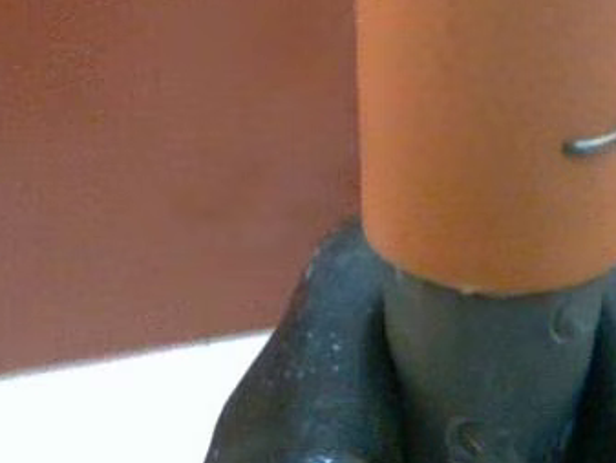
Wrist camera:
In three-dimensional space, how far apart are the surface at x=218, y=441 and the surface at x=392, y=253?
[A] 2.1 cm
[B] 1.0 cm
[A] 2.1 cm
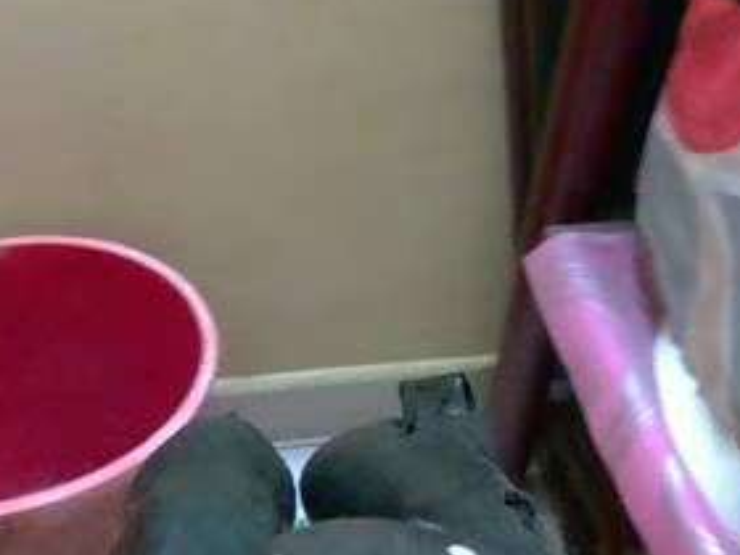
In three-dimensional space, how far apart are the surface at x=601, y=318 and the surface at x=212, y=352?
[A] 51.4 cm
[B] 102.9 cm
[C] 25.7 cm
[C] 25.7 cm
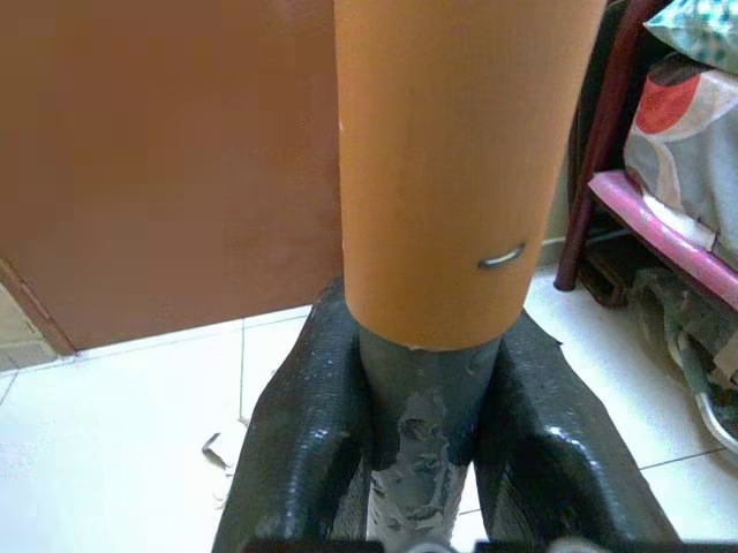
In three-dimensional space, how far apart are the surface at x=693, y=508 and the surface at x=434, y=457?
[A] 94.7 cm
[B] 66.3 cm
[A] 94.7 cm
